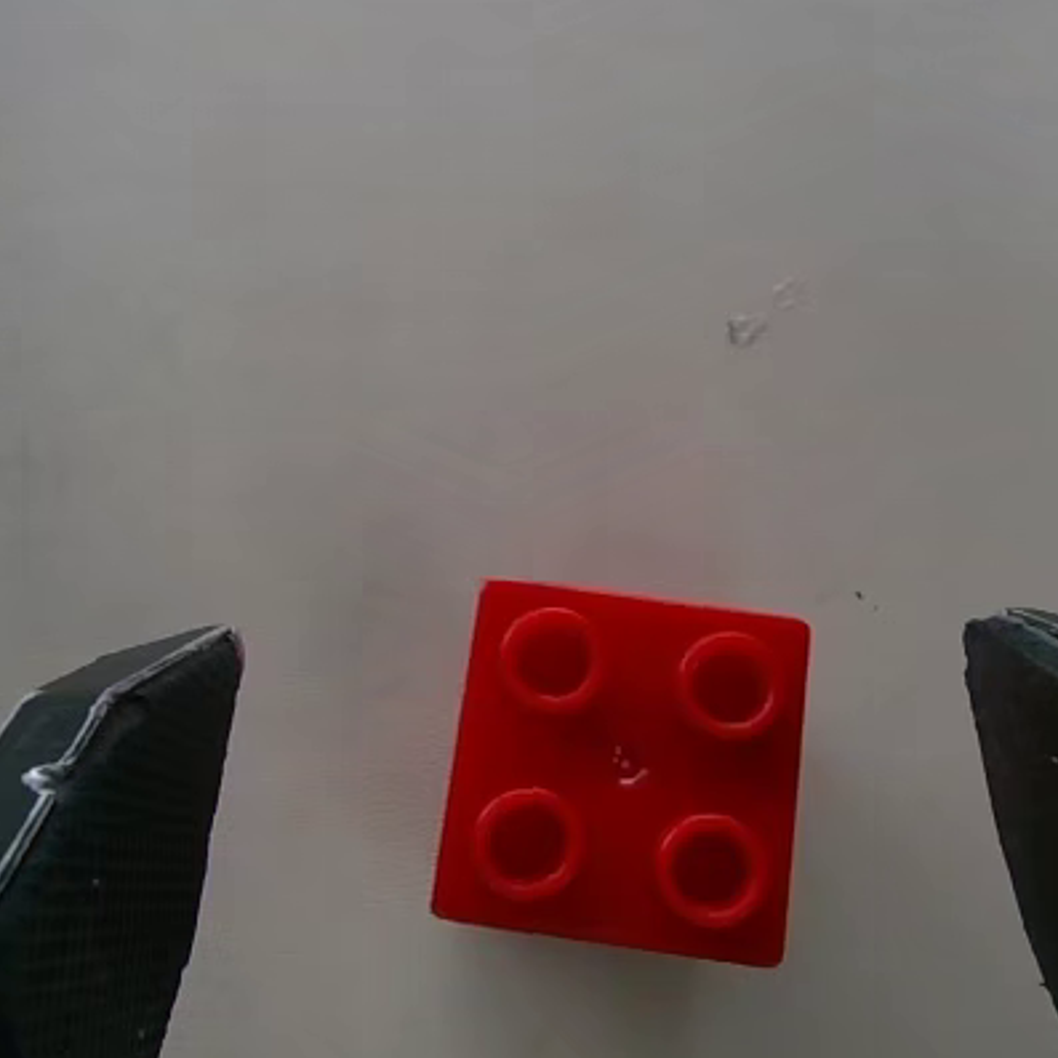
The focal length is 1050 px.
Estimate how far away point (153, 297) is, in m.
0.139
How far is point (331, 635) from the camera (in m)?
0.125
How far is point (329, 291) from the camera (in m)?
0.139
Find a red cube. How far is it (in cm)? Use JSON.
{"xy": [624, 776], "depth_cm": 9.8}
